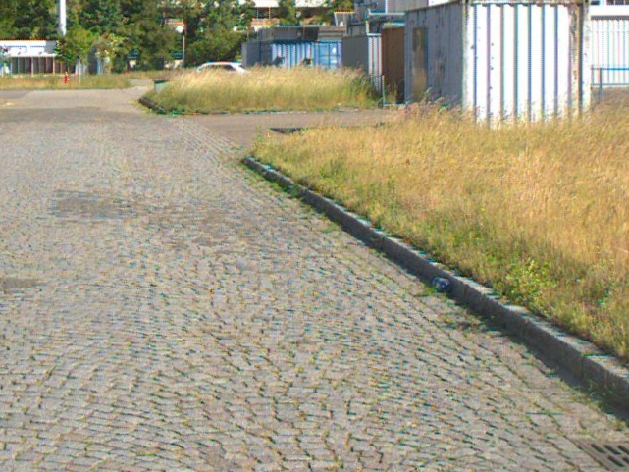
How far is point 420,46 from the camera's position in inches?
1353

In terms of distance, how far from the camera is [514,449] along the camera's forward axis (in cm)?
705

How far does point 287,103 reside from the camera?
165 ft

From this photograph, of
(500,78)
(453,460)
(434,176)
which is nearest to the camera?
(453,460)

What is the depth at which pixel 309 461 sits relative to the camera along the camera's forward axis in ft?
21.0

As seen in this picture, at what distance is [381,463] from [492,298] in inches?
168

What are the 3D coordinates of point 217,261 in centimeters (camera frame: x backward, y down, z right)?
(-1254, 19, -77)

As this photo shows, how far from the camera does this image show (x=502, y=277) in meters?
11.1

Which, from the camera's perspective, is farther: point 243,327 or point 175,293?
point 175,293

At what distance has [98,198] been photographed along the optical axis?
58.3 feet

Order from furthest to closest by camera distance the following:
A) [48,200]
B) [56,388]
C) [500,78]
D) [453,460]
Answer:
[500,78] > [48,200] > [56,388] > [453,460]

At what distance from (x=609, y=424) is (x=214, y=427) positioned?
1.92 metres

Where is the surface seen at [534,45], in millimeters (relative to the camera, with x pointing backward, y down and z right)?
(-30414, -3443, 4127)

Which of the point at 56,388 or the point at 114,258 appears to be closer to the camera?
the point at 56,388

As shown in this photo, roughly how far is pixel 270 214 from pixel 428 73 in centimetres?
1723

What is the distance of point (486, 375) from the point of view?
8592 mm

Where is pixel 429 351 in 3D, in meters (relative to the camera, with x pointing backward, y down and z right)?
(-9.10, 0.61, 0.63)

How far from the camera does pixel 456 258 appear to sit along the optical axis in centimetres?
1215

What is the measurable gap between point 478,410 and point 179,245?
624 centimetres

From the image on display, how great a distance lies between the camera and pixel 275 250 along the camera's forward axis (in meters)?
13.5

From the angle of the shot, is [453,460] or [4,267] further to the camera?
[4,267]

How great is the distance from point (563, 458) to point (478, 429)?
1.78 feet

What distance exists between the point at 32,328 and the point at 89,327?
12.8 inches
